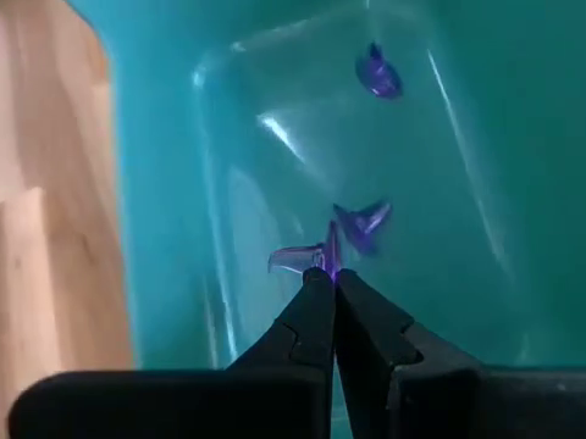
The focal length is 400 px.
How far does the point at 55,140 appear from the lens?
0.231 metres

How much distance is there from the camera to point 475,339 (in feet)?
0.468

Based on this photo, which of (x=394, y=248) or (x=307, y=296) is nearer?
(x=307, y=296)

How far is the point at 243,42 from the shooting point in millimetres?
201

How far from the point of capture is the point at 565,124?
11.7 cm

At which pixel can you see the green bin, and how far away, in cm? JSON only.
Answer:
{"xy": [536, 183], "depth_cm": 13.6}

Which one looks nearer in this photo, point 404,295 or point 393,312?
point 393,312

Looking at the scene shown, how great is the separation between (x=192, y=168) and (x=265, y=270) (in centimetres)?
5.7

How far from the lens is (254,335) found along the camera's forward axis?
163mm

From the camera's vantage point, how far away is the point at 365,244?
163 mm

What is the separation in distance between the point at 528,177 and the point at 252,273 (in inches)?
4.48

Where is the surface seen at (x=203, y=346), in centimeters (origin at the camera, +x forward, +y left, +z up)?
(15.9, 3.6, -5.1)

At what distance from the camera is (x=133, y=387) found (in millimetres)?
34

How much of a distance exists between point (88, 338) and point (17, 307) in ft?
0.158

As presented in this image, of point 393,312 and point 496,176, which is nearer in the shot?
point 393,312

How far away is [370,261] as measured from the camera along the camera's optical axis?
16.0cm

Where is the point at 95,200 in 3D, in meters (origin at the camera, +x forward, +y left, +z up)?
(0.210, 0.105, 0.010)

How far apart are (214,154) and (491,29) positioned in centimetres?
12.8
